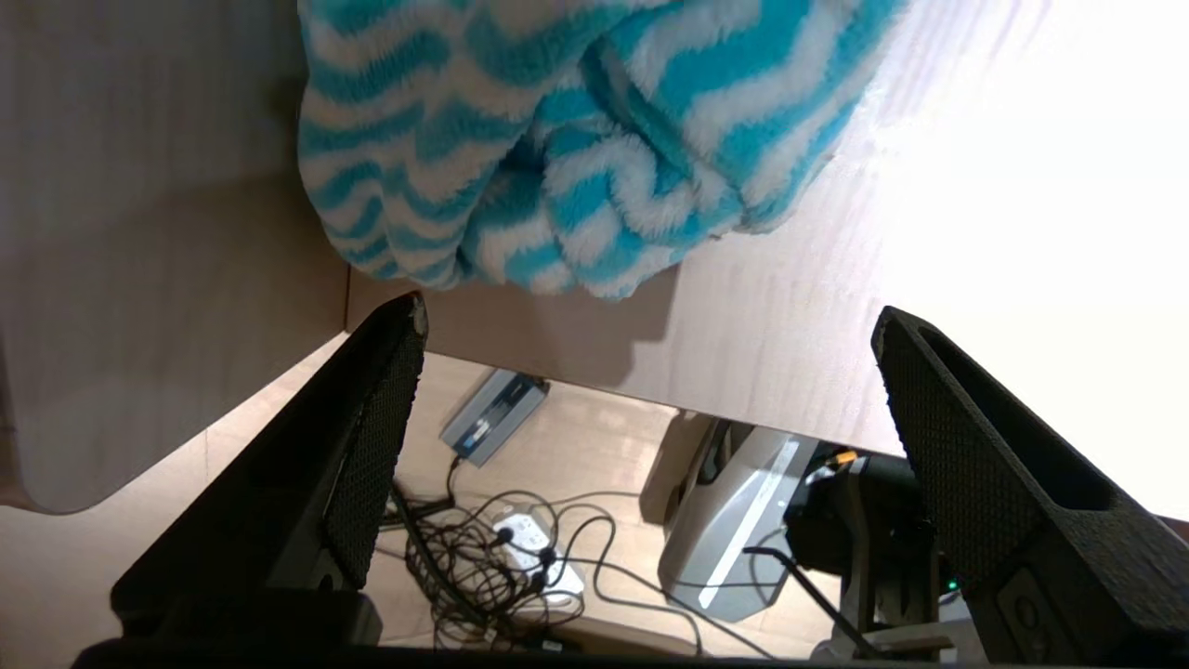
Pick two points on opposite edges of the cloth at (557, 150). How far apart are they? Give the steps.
Physical span ≈ 13.3 cm
Edges: (299, 150), (827, 150)
Apparent span = 827 − 299 = 528 px
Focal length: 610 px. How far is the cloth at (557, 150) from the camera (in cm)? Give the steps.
Depth = focal length × physical span ÷ apparent span = 610 × 13.3 ÷ 528 = 15.4 cm
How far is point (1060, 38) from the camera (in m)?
0.216
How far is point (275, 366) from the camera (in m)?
0.220
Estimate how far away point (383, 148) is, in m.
0.148
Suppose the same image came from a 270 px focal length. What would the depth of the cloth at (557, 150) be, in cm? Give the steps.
Depth = focal length × physical span ÷ apparent span = 270 × 13.3 ÷ 528 = 6.8 cm
